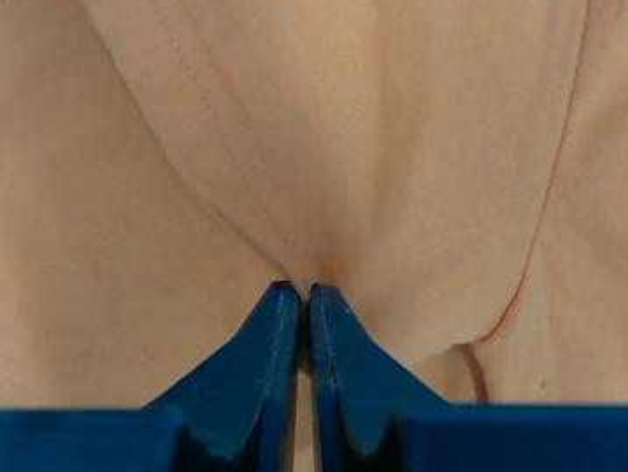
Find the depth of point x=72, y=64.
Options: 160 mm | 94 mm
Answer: 160 mm
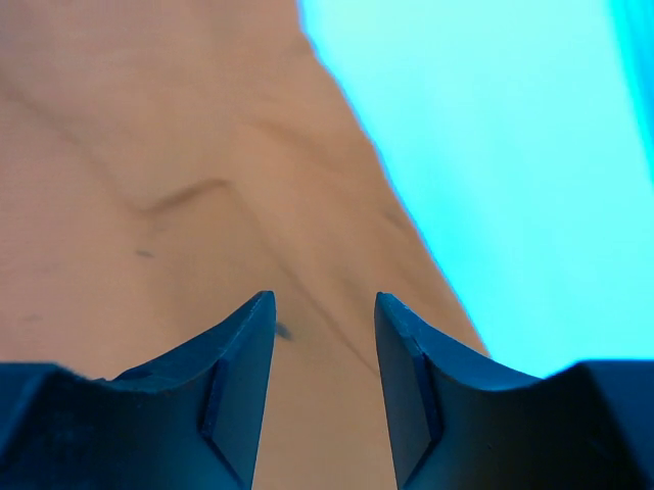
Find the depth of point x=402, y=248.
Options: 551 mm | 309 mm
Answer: 309 mm
